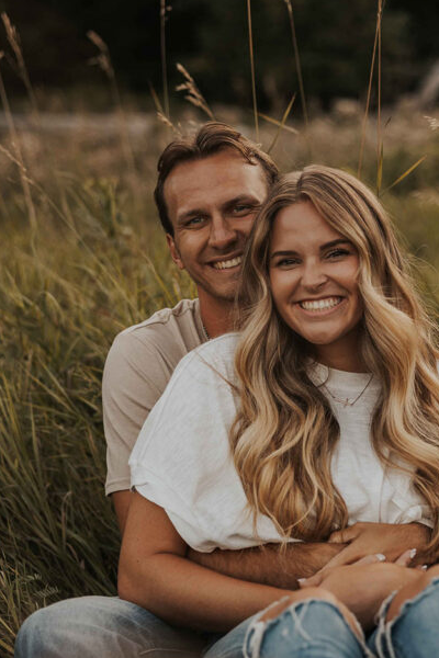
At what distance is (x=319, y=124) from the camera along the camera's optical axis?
26.5 feet

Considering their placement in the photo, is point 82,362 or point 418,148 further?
point 418,148

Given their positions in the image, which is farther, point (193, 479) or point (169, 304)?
point (169, 304)

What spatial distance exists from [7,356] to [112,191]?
27.1 inches

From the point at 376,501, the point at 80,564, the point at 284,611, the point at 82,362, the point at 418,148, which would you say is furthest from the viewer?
the point at 418,148

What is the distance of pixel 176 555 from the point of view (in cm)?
222

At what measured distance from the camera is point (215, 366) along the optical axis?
239cm

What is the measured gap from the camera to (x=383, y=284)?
2415mm

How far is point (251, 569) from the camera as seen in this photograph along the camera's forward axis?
219 cm

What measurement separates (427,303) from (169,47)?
60.4ft

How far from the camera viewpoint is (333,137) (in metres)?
7.63

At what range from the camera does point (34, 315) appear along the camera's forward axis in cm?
347

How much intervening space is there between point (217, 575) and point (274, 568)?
0.13 m

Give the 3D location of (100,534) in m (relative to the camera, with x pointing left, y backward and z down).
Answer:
(0.32, -2.88, 0.56)

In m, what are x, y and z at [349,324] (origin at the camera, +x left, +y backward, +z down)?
(-0.29, -2.34, -0.01)

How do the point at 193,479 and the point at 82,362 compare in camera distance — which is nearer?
the point at 193,479

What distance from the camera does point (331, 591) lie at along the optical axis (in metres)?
1.95

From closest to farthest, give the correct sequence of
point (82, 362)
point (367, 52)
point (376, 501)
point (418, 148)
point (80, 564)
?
point (376, 501) → point (80, 564) → point (82, 362) → point (418, 148) → point (367, 52)

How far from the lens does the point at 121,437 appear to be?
254cm

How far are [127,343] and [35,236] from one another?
168cm

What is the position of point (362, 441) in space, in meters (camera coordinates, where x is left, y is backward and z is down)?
(-0.31, -2.28, 0.24)

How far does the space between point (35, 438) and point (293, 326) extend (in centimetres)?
92

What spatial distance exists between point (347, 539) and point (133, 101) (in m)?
14.8
